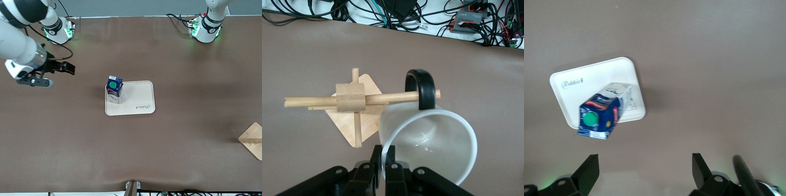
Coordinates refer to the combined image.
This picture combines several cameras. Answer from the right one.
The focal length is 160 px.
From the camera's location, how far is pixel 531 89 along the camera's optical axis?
1.880 feet

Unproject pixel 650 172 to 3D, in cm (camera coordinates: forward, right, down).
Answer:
(64.2, -2.3, 30.1)

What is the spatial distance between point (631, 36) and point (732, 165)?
0.583m

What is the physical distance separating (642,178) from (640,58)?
48.8 centimetres

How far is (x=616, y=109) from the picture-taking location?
402mm

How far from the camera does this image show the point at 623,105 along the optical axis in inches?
17.93

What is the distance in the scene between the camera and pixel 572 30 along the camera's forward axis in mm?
492

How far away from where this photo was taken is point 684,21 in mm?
450

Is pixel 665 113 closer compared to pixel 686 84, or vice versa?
pixel 686 84

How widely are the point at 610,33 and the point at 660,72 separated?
19.4 cm

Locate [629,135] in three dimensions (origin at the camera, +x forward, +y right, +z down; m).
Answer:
(0.595, -0.098, 0.140)

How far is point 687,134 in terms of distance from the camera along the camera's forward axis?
0.566 meters

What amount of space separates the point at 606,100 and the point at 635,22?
24.8cm

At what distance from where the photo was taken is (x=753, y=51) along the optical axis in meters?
0.456

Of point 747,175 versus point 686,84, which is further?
point 686,84

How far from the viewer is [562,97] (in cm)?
56.6

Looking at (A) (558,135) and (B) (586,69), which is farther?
(A) (558,135)
